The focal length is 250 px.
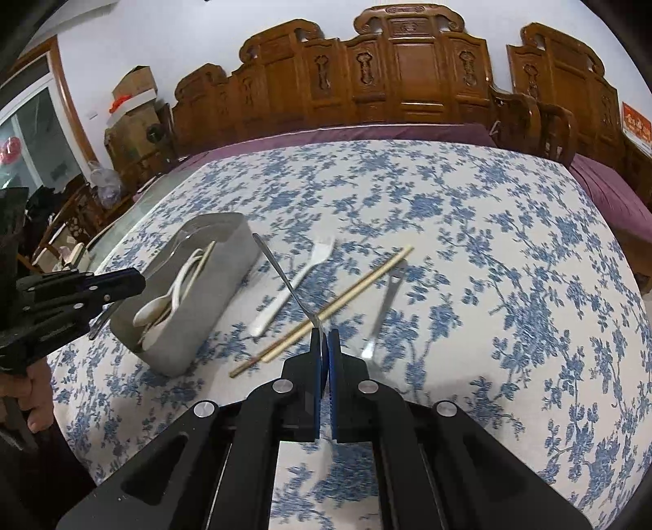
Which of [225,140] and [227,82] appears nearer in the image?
[227,82]

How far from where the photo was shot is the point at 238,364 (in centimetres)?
21.5

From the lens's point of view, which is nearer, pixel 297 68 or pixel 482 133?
pixel 482 133

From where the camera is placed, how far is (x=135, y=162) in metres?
1.34

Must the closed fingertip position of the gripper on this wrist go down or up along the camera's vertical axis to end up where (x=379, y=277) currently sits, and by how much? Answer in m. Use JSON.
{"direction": "up", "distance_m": 0.034}

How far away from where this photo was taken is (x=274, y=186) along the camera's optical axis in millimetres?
454

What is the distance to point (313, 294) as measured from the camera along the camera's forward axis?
253mm

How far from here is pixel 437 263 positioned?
0.24 meters

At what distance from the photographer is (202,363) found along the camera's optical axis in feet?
0.73

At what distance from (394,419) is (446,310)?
169 millimetres

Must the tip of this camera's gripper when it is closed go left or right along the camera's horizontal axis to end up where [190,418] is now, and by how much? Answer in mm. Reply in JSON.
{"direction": "left", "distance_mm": 42}

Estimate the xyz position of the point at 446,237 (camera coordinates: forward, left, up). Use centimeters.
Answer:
(26.6, -14.2, 4.4)

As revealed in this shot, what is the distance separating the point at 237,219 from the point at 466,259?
27.8 cm

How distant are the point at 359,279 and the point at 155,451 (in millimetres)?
228

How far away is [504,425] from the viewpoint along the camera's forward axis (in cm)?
12.5

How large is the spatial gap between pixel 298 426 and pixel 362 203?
0.32m

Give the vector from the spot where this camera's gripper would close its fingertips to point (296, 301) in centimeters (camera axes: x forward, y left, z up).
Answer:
(12.3, 2.9, 1.0)

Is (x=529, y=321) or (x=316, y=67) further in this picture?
(x=316, y=67)

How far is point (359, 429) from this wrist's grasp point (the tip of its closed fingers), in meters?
0.07

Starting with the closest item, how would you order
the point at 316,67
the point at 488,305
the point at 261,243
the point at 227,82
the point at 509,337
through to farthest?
the point at 509,337 < the point at 488,305 < the point at 261,243 < the point at 316,67 < the point at 227,82

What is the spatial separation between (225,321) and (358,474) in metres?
0.20

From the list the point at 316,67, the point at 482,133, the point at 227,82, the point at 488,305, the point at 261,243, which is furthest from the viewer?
the point at 227,82

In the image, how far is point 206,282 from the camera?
0.24 metres

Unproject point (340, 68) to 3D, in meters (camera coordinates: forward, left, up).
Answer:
(0.911, -0.077, 1.004)

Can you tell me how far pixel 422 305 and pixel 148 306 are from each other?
31.1cm

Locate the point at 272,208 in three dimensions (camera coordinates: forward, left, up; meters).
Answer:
(0.394, 0.085, 0.108)

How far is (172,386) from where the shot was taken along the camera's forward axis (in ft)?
0.68
